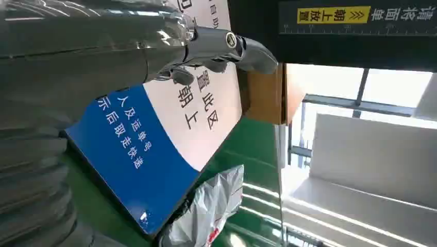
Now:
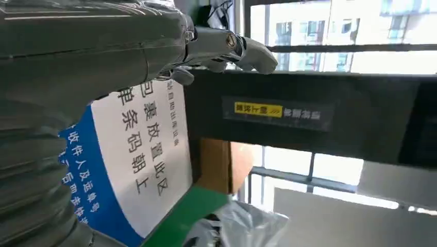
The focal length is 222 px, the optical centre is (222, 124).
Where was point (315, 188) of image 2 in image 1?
[363, 113]
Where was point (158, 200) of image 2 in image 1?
[210, 134]
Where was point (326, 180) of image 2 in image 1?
[377, 103]
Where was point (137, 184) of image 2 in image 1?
[186, 119]
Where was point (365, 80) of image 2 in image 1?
out of view
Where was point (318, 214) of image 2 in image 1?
[364, 139]
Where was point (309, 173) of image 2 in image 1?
[357, 97]
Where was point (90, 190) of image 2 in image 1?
[139, 128]
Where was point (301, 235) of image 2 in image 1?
[343, 159]
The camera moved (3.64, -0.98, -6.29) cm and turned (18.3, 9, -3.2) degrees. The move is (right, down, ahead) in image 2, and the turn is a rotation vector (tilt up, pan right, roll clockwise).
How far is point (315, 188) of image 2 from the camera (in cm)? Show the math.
In image 1: (363, 113)
Lens distortion: small
Corrected for the turn = (363, 113) rotated by (-18.3, -9, 3.2) degrees = (321, 190)
Disparity in x = 321 - 315 = 6 px, too small to triangulate
Depth ≈ 236.2 cm
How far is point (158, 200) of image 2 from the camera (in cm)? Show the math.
In image 1: (210, 134)
Lens distortion: small
Corrected for the turn = (210, 134) rotated by (-18.3, -9, 3.2) degrees = (169, 208)
Disparity in x = 169 - 158 = 11 px
Pixels from centre = 169 - 222 = -53 px
Depth = (focal length × move right - pixels from centre × move ahead) / disparity = (222 × 3.64 - (-53) × (-6.29)) / 11 = (808.08 - 333.37) / 11 = 474.71 / 11 = 43.2 cm
